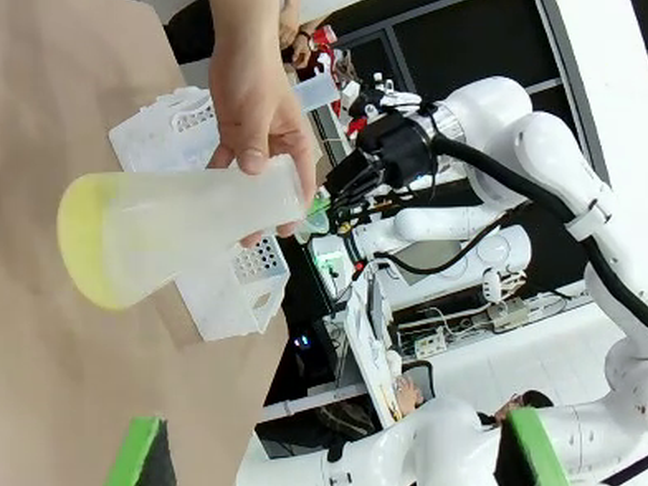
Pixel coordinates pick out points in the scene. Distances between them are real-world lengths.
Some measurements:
**Question:** How long would a straight line from pixel [156, 149] to pixel [625, 12] be? Round it.
**Answer:** 4.3 m.

**Question:** Which sits closer to the camera, pixel [114, 2] or pixel [625, 12], in this frame?
**Answer:** Pixel [114, 2].

**Question:** From the camera, how far is pixel [156, 149]? Round it.
**Answer:** 0.6 m.

**Question:** Determine whether pixel [562, 73] or pixel [103, 103] is closer to the camera.
**Answer:** Pixel [103, 103].

**Question:** Does pixel [592, 116] sit beyond the 9 m mark from the camera? Return a boolean.
**Answer:** False

**Question:** please estimate depth for pixel [276, 414]
Round it.
**Answer:** 2.1 m.

**Question:** how far between pixel [114, 2] and pixel [592, 116]
Round it.
**Answer:** 4.1 m.

